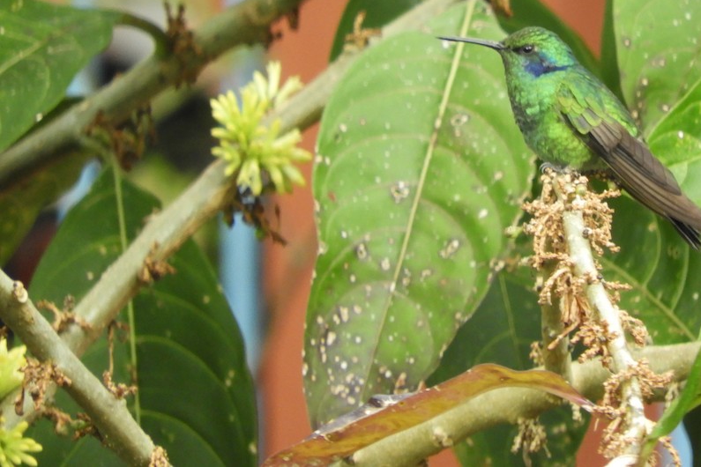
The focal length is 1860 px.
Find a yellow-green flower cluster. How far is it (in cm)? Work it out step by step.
Position in the image: (257, 136)
Opposite edges: (254, 74), (264, 189)
Size in the image = √((264 − 254)² + (189 − 74)²) = 115 px
Actual size ≈ 3.4 cm
Distance = focal length × actual size ÷ size in the image = 1860 × 3.4 ÷ 115 = 55.0 cm
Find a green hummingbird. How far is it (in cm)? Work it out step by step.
Position in the image: (586, 125)
Opposite edges: (443, 37), (700, 238)
Size in the image = √((700 − 443)² + (238 − 37)²) = 326 px
Actual size ≈ 9.6 cm
Distance = focal length × actual size ÷ size in the image = 1860 × 9.6 ÷ 326 = 54.8 cm
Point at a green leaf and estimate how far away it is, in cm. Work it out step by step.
Position in the image: (406, 211)
Opposite edges: (346, 411), (464, 5)
Size in the image = √((464 − 346)² + (411 − 5)²) = 423 px
Actual size ≈ 11.9 cm
Distance = focal length × actual size ÷ size in the image = 1860 × 11.9 ÷ 423 = 52.3 cm
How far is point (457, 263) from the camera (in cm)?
51.4
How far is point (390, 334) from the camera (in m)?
0.503
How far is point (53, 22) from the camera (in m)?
0.598
